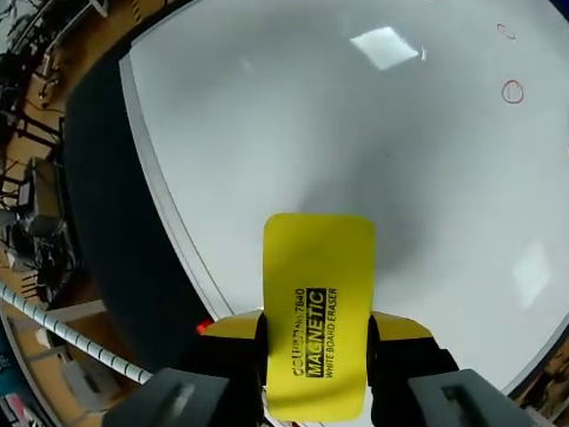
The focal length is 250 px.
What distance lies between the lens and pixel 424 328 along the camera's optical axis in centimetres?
7.6

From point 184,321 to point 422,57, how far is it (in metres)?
0.31

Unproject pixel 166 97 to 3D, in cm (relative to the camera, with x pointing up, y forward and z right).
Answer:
(10.9, 20.2, -11.7)

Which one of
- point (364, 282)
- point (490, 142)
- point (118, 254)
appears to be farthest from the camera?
point (118, 254)

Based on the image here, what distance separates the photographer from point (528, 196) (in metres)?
0.14

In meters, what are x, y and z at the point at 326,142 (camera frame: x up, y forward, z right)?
(0.052, 0.175, 0.030)

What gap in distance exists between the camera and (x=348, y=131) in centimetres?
17.4

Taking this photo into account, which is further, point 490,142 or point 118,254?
point 118,254

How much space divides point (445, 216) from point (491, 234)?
0.05 m

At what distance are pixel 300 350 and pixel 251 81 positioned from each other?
0.20 meters

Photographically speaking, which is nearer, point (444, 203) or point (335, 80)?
point (444, 203)

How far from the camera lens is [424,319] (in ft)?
0.50

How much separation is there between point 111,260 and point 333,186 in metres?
0.21

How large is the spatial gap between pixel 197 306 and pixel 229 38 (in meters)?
0.25

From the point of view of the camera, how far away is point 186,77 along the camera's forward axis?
0.660 feet

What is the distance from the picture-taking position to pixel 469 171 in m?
0.16

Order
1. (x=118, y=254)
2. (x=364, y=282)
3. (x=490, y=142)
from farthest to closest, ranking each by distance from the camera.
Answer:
(x=118, y=254) → (x=490, y=142) → (x=364, y=282)

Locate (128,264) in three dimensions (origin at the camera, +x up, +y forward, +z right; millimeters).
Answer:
(-46, 191, -143)

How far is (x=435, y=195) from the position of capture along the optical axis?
160 mm

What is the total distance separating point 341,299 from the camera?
92 mm

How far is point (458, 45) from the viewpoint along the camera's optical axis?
16.6 cm

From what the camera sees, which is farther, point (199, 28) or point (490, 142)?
point (199, 28)

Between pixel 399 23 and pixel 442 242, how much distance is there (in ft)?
0.72
